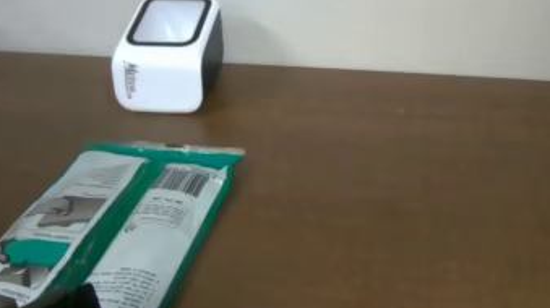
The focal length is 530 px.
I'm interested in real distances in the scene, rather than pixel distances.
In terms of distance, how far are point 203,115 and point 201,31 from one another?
87mm

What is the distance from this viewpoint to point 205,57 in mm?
538

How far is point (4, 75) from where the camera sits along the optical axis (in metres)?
0.66

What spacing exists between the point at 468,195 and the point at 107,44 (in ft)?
1.62

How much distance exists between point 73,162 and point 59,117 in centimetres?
12.5

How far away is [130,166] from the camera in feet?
1.44

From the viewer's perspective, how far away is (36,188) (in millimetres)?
449

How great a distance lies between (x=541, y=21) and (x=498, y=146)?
0.18 meters

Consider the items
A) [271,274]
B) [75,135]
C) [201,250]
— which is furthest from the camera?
[75,135]

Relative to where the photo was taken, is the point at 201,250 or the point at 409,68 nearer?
the point at 201,250

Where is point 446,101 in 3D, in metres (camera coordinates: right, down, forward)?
(0.182, -0.055, 0.535)

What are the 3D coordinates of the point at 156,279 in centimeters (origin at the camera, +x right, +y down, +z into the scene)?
(-6.9, 7.5, 33.0)

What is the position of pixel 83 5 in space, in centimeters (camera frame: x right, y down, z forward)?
(-23.0, -18.2, 67.0)

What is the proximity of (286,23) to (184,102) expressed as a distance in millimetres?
162

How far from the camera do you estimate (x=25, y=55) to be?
71.2 cm

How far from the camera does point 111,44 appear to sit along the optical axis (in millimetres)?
689

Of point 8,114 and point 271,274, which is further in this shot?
point 8,114

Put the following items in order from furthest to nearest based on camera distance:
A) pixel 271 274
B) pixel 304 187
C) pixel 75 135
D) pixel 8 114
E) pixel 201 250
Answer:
pixel 8 114 > pixel 75 135 > pixel 304 187 > pixel 201 250 > pixel 271 274

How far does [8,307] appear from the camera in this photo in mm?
320

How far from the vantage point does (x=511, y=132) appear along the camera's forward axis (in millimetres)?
475

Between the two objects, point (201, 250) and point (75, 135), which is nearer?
point (201, 250)

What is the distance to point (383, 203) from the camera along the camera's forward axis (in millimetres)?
398

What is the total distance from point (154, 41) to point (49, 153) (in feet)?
0.47
